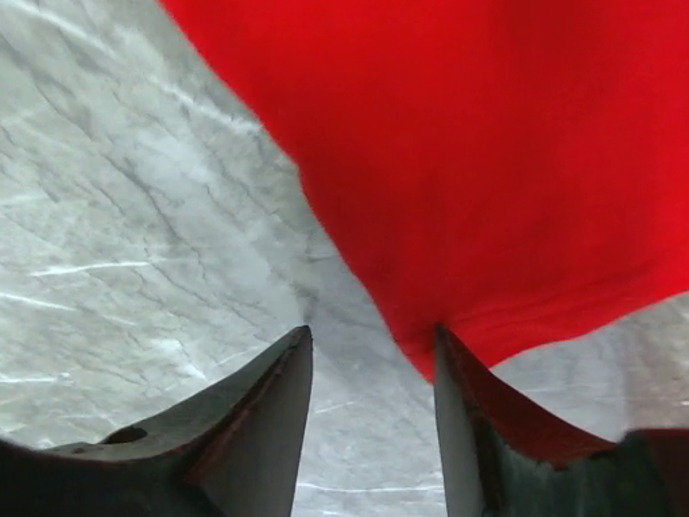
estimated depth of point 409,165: 11cm.
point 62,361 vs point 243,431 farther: Point 62,361.
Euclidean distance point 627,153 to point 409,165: 5cm.
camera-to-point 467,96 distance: 10cm.
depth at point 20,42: 10cm.
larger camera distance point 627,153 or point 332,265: Point 332,265.
